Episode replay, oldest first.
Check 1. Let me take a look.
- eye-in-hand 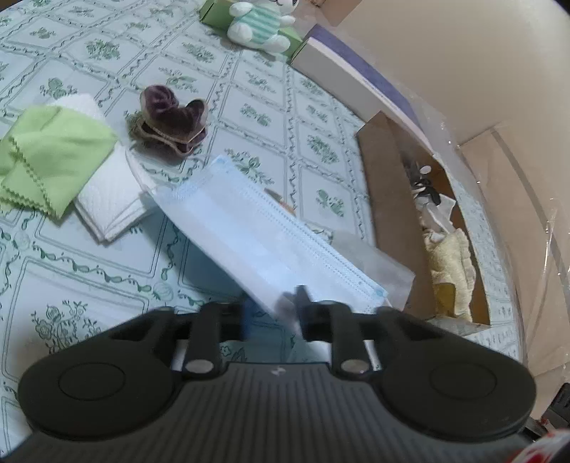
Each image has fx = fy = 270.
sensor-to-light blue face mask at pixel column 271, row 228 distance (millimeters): 192
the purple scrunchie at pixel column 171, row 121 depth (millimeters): 170
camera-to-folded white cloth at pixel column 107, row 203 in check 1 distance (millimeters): 129
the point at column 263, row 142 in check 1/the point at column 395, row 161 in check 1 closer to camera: point at column 263, row 142 in check 1
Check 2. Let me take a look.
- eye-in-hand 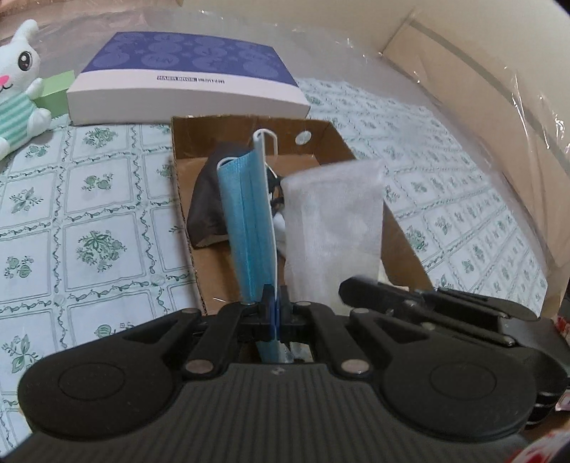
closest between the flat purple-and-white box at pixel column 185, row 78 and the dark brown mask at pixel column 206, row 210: dark brown mask
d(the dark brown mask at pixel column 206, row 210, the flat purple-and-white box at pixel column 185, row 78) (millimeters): 210
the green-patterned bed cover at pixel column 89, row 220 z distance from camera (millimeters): 220
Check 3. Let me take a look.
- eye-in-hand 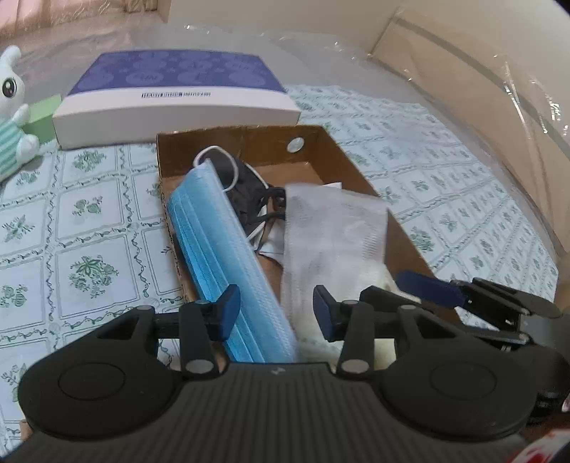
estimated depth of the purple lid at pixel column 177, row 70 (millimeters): 361
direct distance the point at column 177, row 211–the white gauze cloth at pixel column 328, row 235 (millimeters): 117
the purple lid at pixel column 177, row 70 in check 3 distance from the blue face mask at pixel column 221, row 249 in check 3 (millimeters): 366
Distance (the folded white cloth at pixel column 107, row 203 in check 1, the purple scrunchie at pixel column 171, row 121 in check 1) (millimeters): 78
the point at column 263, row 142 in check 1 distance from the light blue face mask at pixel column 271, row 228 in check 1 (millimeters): 118
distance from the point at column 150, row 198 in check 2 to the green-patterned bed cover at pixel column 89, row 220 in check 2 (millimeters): 72
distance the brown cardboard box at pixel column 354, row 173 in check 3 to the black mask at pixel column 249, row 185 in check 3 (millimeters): 125
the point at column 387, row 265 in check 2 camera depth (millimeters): 284
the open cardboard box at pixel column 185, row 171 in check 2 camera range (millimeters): 293
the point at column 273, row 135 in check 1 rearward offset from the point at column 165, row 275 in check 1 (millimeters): 132
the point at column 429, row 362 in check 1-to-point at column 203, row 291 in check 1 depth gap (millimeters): 110
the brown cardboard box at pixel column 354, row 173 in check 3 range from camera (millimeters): 299
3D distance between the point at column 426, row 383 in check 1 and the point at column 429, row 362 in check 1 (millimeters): 8
